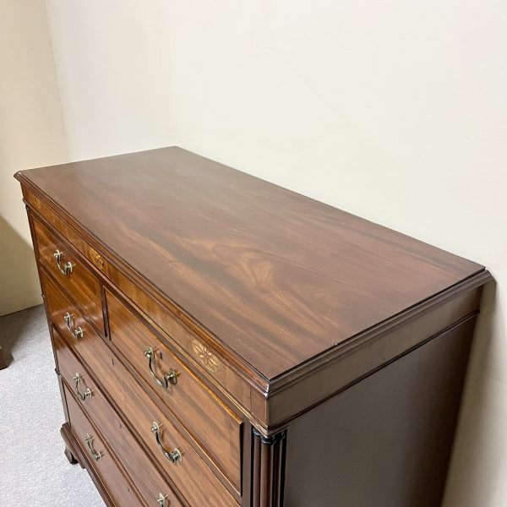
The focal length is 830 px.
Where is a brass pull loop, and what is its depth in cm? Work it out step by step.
Location: (166, 453)
Endpoints: (151, 426), (178, 462)
Size in the image = sqrt((178 - 151)**2 + (462 - 426)**2) = 45 px
True size ~ 9.3 cm
Depth = focal length * true size / size in the image = 830 * 9.3 / 45 = 171.5 cm
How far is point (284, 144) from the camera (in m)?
2.009
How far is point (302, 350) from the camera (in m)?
1.373
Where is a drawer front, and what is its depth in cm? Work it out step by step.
Location: (178, 392)
Endpoints: (106, 292), (239, 488)
Size in the image = sqrt((239 - 106)**2 + (488 - 292)**2) = 237 px
True size ~ 45.4 cm
Depth = focal length * true size / size in the image = 830 * 45.4 / 237 = 159.0 cm
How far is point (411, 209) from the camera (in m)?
1.732
